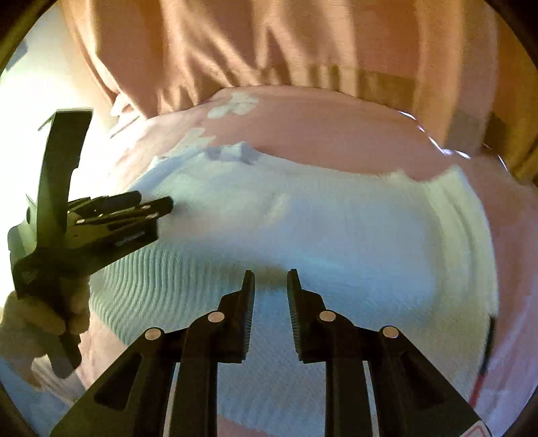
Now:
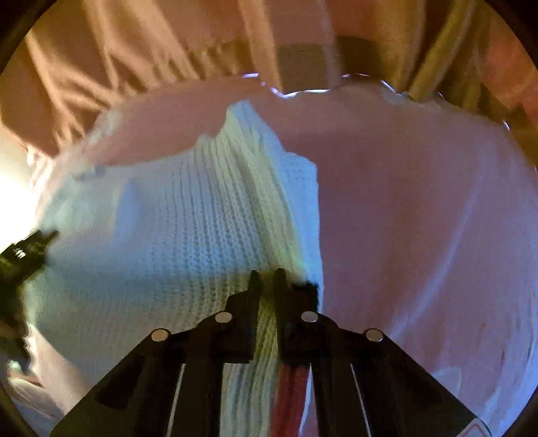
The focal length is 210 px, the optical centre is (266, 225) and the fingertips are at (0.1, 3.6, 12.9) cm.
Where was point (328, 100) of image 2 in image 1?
[472, 167]
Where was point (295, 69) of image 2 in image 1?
[459, 133]
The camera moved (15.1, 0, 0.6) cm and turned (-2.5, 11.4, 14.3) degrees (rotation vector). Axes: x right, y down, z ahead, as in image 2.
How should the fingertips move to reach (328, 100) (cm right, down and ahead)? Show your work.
In image 1: (472, 167)
Lens distortion: too large to triangulate
Depth by eye ≈ 23.2 cm
Right of the camera ≈ 8.2 cm
Down from the camera ≈ -16.7 cm
From the fingertips = (right, down, depth) − fingertips = (8.2, -16.7, 23.2) − (0.1, 3.6, 12.9) = (8.1, -20.3, 10.3) cm
Would closing now pinch that exact spot? no
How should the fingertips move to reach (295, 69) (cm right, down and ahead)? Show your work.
In image 1: (459, 133)
Lens distortion: too large to triangulate
Depth by eye ≈ 20.0 cm
Right of the camera ≈ 3.5 cm
Down from the camera ≈ -19.1 cm
From the fingertips = (right, down, depth) − fingertips = (3.5, -19.1, 20.0) − (0.1, 3.6, 12.9) = (3.4, -22.7, 7.1) cm
Would closing now pinch that exact spot? no
